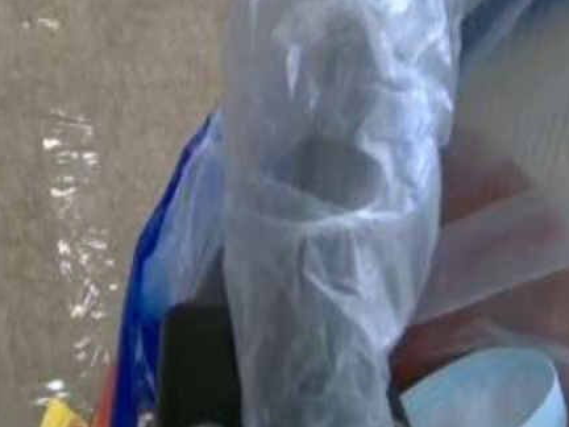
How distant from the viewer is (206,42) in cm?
62.9

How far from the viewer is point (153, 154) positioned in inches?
21.60

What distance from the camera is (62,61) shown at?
1.788 ft

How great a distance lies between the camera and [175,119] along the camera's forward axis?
57.3 cm

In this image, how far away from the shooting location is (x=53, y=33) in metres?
0.552

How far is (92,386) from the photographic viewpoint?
44.3 centimetres

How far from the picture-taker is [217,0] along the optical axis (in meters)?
0.660

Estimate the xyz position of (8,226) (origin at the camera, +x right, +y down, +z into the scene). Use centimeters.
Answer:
(-20.7, 0.6, 46.2)

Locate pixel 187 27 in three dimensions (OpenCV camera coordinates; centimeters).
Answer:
(-9.5, -13.4, 62.5)

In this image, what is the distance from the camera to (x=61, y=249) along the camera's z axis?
475mm

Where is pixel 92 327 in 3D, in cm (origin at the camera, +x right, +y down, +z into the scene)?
(-14.2, 6.3, 46.1)

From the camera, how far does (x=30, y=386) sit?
1.389ft
